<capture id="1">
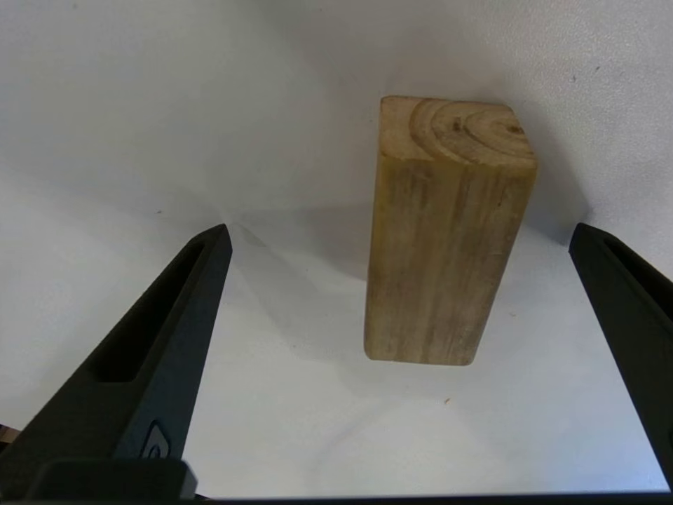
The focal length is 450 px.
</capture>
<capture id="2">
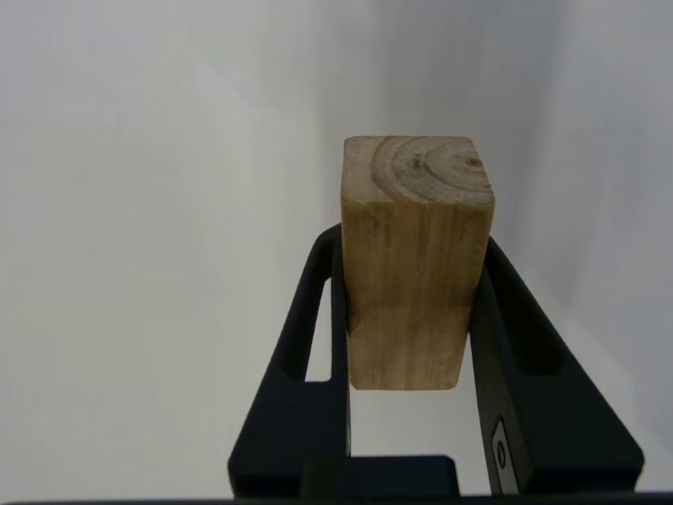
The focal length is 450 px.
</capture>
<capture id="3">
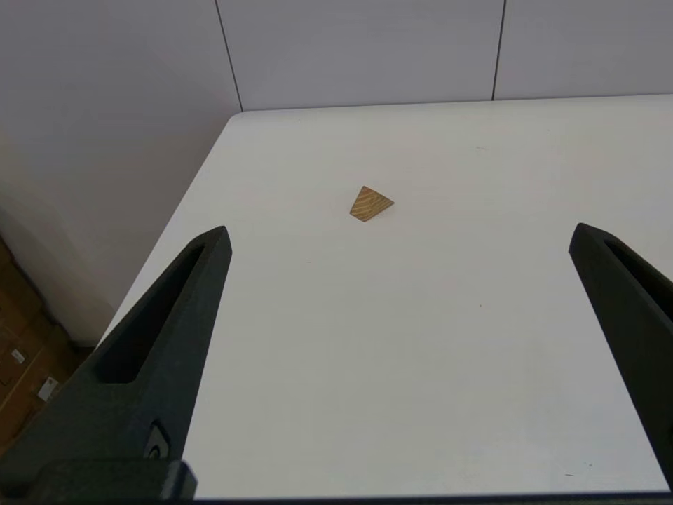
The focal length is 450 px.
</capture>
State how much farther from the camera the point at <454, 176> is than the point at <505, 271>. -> 5.1 inches.
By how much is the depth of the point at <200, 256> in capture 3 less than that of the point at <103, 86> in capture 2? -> 2.6 inches.
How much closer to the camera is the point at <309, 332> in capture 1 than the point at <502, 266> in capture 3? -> 10.0 inches.
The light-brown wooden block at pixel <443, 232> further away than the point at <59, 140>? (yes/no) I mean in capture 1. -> No.
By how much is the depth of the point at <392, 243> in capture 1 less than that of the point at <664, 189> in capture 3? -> 15.3 inches.
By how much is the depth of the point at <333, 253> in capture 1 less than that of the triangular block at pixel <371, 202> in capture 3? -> 14.2 inches.
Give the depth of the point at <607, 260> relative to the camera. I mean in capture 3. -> 4.0 inches.
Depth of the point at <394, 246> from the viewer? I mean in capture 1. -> 3.6 inches.
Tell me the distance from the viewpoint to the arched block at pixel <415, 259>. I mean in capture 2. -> 3.7 inches.
